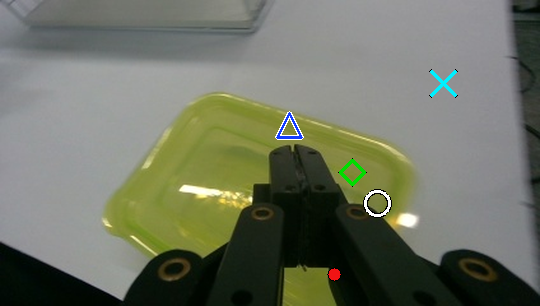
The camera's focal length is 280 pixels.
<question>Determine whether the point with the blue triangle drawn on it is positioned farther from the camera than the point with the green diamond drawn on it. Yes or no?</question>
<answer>Yes.</answer>
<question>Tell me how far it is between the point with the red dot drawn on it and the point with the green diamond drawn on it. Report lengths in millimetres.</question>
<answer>Straight line: 139 millimetres.</answer>
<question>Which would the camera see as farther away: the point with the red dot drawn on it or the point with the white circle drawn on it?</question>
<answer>The point with the white circle drawn on it is further away.</answer>
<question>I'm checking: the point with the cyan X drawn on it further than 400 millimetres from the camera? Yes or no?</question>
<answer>No.</answer>
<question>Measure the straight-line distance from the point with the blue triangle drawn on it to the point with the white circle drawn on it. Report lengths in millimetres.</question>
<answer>About 94 millimetres apart.</answer>
